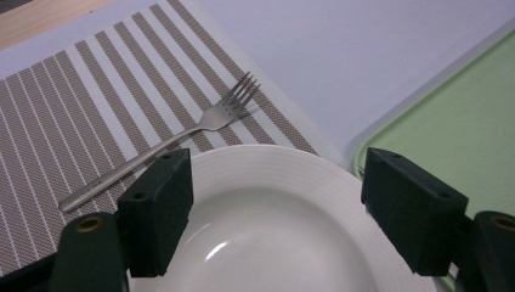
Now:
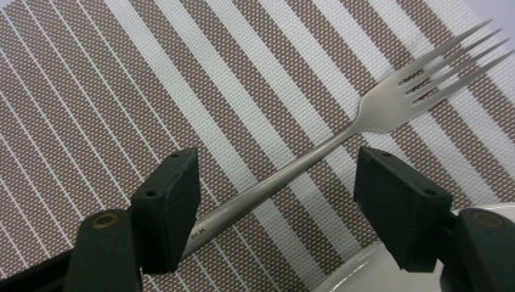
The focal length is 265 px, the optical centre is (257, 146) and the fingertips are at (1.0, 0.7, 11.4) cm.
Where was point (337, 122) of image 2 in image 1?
[187, 123]
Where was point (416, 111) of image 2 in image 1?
[232, 118]
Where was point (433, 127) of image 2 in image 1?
[242, 128]
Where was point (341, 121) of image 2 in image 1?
[190, 122]
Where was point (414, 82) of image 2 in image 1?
[229, 101]
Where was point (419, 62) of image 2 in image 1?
[231, 90]
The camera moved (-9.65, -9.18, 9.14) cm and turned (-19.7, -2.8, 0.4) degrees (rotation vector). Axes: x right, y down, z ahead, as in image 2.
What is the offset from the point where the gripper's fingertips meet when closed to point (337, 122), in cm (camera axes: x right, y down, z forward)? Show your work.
In image 1: (187, 123)
Lens distortion: small
Without the rotation = (187, 123) rotated by (19.7, 2.8, -0.4) degrees = (194, 26)
Shift in x = 194 - 337 = -143 px
Pixels from centre = 194 - 257 = -63 px
Depth = (focal length * move right - pixels from centre * move ahead) / shift = (265 * (-9.65) - (-63) * 9.14) / (-143) = (-2557.25 - (-575.82)) / (-143) = -1981.43 / (-143) = 13.9 cm
Right of the camera = (x - centre x) * depth / focal length = (337 - 257) * 13.9 / 265 = 4.2 cm
Down from the camera = (y - centre y) * depth / focal length = (122 - 146) * 13.9 / 265 = -1.3 cm
From the fingertips = (right, down, depth) - fingertips = (4.2, -1.3, 13.9) - (1.0, 0.7, 11.4) = (3.2, -2.0, 2.5) cm
Is that point where the fingertips would close? no
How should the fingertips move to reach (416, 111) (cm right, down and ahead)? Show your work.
In image 1: (232, 118)
Lens distortion: small
Without the rotation = (232, 118) rotated by (19.7, 2.8, -0.4) degrees = (243, 19)
Shift in x = 243 - 416 = -173 px
Pixels from centre = 243 - 257 = -14 px
Depth = (focal length * move right - pixels from centre * move ahead) / shift = (265 * (-9.65) - (-14) * 9.14) / (-173) = (-2557.25 - (-127.96)) / (-173) = -2429.29 / (-173) = 14.0 cm
Right of the camera = (x - centre x) * depth / focal length = (416 - 257) * 14.0 / 265 = 8.4 cm
Down from the camera = (y - centre y) * depth / focal length = (111 - 146) * 14.0 / 265 = -1.8 cm
From the fingertips = (right, down, depth) - fingertips = (8.4, -1.8, 14.0) - (1.0, 0.7, 11.4) = (7.4, -2.5, 2.6) cm
Is that point where the fingertips would close? no
